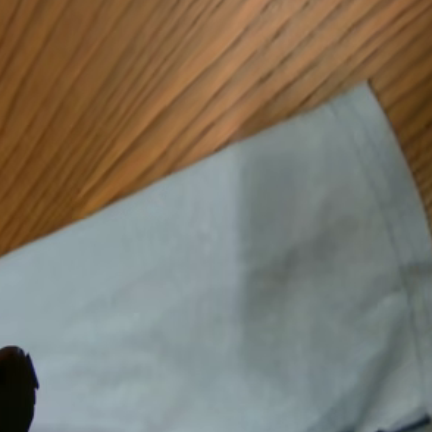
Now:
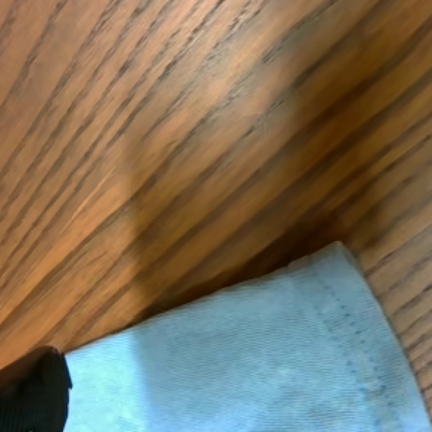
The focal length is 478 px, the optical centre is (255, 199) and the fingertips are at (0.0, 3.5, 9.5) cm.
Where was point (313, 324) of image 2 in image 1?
[347, 149]
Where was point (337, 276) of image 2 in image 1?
[363, 108]
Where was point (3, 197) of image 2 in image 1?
[133, 56]
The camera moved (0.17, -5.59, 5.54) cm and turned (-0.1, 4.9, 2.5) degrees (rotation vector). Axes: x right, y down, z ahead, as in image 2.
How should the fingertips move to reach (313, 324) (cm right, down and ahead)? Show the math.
Match in image 1: (347, 149)
Lens distortion: small
With the camera's turn undone = (347, 149) rotated by (0.1, -4.9, -2.5) degrees = (303, 146)
Shift in y = 146 − 324 = -178 px
Pixels from centre = 146 − 199 = -53 px
Depth = (focal length × move down − pixels from centre × move ahead) / shift = (478 × (-5.59) − (-53) × 5.54) / (-178) = (-2672.02 − (-293.62)) / (-178) = -2378.4 / (-178) = 13.4 cm
Right of the camera = (x − centre x) × depth / focal length = (313 − 255) × 13.4 / 478 = 1.6 cm
Down from the camera = (y − centre y) × depth / focal length = (324 − 199) × 13.4 / 478 = 3.5 cm
From the fingertips = (right, down, depth) − fingertips = (1.6, 3.5, 13.4) − (0.0, 3.5, 9.5) = (1.6, 0.0, 3.9) cm
Is that point where the fingertips would close? no
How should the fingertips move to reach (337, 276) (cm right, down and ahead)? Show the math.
Match in image 1: (363, 108)
Lens distortion: small
With the camera's turn undone = (363, 108) rotated by (0.1, -4.9, -2.5) degrees = (317, 105)
Shift in y = 105 − 276 = -171 px
Pixels from centre = 105 − 199 = -94 px
Depth = (focal length × move down − pixels from centre × move ahead) / shift = (478 × (-5.59) − (-94) × 5.54) / (-171) = (-2672.02 − (-520.76)) / (-171) = -2151.26 / (-171) = 12.6 cm
Right of the camera = (x − centre x) × depth / focal length = (337 − 255) × 12.6 / 478 = 2.2 cm
Down from the camera = (y − centre y) × depth / focal length = (276 − 199) × 12.6 / 478 = 2.0 cm
From the fingertips = (right, down, depth) − fingertips = (2.2, 2.0, 12.6) − (0.0, 3.5, 9.5) = (2.2, -1.5, 3.1) cm
Is that point where the fingertips would close? no
